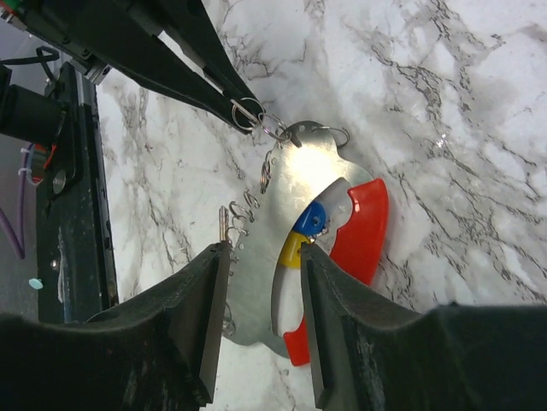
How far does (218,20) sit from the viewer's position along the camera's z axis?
305 mm

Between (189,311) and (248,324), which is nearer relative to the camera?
(189,311)

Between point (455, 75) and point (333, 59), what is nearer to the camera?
point (455, 75)

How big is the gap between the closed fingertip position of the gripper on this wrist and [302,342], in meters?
0.08

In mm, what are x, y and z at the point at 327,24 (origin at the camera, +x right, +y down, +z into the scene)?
(36, -129, 233)

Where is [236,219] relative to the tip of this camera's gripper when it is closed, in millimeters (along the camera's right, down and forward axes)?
(-24, -11, 99)

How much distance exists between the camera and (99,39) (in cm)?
12.5

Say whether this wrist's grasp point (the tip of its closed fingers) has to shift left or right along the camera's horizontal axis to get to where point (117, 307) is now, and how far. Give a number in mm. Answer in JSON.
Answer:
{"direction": "left", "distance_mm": 33}

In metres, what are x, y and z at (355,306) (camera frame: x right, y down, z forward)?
(0.018, 0.023, 0.077)

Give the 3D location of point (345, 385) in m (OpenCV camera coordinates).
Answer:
(0.013, 0.033, 0.062)

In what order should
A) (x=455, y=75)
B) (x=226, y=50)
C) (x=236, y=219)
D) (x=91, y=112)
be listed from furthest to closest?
1. (x=91, y=112)
2. (x=226, y=50)
3. (x=236, y=219)
4. (x=455, y=75)

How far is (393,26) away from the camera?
20.5 cm

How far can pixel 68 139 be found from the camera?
1.376 ft

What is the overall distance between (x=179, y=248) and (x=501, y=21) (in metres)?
0.26

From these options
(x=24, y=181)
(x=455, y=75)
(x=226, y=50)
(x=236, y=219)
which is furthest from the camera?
(x=24, y=181)

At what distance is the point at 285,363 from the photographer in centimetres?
20.5

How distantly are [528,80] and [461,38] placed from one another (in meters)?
0.04

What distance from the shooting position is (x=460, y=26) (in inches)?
7.19

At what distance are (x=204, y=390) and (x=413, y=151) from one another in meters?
0.15

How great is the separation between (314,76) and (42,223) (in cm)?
40.2

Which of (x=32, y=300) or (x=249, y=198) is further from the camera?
(x=32, y=300)

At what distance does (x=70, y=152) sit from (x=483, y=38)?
433 mm

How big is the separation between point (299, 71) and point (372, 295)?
0.645ft

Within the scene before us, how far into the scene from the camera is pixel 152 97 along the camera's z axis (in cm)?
34.3

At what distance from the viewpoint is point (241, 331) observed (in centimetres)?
22.5

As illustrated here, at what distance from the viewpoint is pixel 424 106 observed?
0.610 feet

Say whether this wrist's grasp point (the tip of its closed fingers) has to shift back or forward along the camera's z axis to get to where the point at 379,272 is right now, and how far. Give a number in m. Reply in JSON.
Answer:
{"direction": "forward", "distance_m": 0.034}
